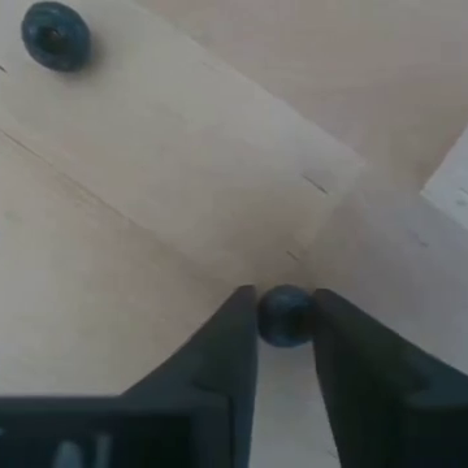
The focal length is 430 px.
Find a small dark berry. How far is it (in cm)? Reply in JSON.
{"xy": [287, 316], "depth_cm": 10.2}
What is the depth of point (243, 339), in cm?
7.3
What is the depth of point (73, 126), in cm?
10.7
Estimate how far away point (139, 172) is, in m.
0.107
